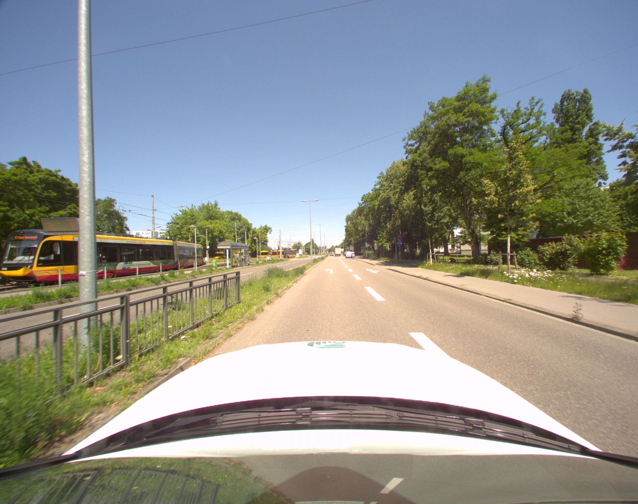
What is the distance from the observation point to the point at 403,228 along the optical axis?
122ft

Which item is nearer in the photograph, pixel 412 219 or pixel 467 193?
pixel 467 193

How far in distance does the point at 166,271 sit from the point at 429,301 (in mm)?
28994

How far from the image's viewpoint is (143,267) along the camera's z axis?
21805 mm

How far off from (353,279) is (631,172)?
18852mm

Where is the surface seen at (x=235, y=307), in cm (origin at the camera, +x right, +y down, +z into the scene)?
(-227, 144, 618)

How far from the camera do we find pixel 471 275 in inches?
520

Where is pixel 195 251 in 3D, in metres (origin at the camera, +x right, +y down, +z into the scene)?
(-10.78, 0.12, 20.12)

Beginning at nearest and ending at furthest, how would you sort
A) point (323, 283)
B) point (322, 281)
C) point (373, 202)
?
point (323, 283), point (322, 281), point (373, 202)

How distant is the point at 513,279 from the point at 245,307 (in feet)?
35.1

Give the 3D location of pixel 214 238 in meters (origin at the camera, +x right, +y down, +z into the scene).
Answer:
(-35.78, -4.06, 78.03)

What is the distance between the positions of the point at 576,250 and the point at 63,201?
198 feet

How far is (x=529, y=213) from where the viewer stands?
58.2 ft

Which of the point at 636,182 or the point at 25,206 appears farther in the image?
the point at 25,206

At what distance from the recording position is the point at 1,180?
27.9 meters

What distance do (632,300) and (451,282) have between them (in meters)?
5.11

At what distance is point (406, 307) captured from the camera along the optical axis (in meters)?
6.44

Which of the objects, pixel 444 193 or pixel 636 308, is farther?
pixel 444 193

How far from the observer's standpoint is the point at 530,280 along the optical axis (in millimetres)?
9363

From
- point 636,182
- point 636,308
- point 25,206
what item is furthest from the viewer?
point 25,206

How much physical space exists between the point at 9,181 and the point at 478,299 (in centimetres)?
4690

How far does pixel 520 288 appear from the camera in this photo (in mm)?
8709

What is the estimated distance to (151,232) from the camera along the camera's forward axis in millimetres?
35356
